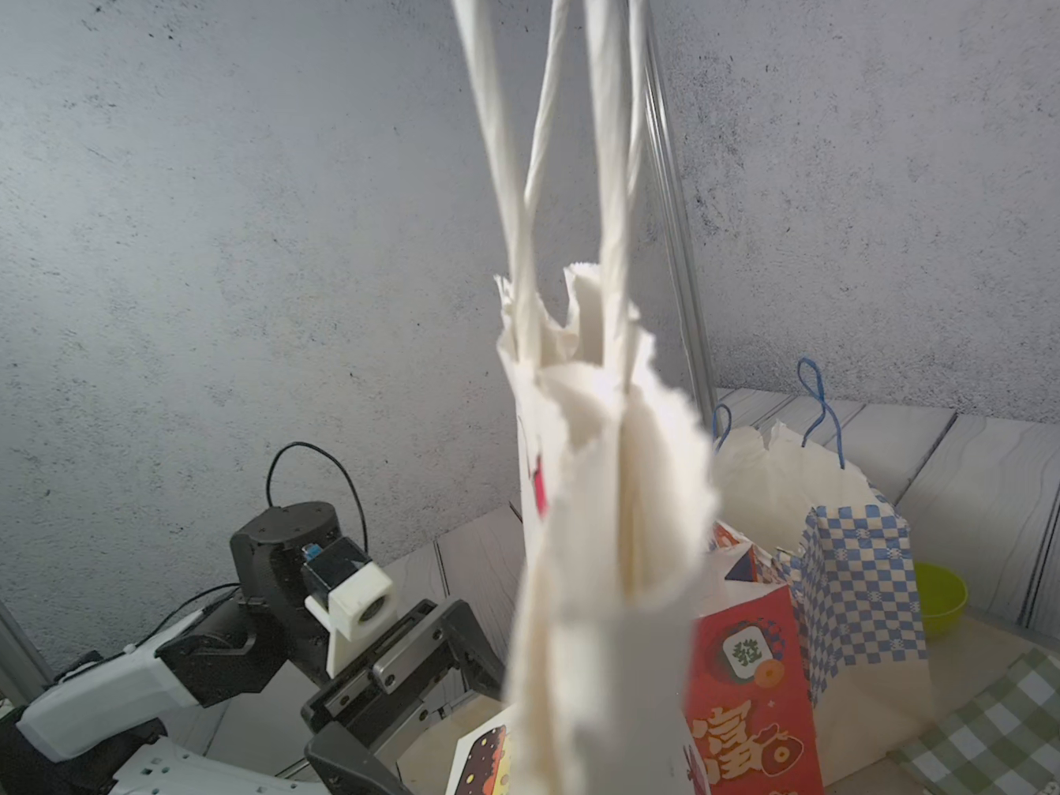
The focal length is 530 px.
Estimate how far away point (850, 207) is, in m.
0.660
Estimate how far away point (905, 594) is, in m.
0.497
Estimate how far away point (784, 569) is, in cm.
47.0
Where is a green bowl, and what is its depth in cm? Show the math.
Position in the image: (937, 598)
Edges: (939, 566), (949, 630)
Span in pixels = √((949 - 939)² + (630 - 566)²) = 65 px
Actual span ≈ 7.9 cm
Depth = focal length · actual span / span in pixels = 530 · 7.9 / 65 = 64.4 cm
